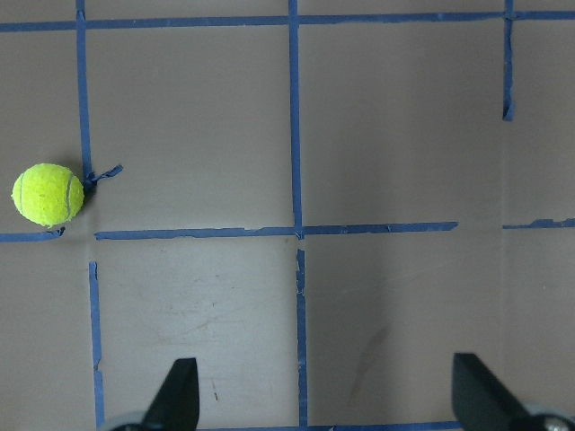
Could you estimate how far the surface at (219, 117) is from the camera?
Approx. 475 mm

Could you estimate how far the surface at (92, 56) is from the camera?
Approx. 469 mm

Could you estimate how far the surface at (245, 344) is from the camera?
Approx. 491 mm

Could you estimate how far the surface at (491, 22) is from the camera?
Approx. 471 mm

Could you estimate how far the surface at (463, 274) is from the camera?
Approx. 488 mm

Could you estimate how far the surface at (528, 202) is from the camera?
Approx. 483 mm

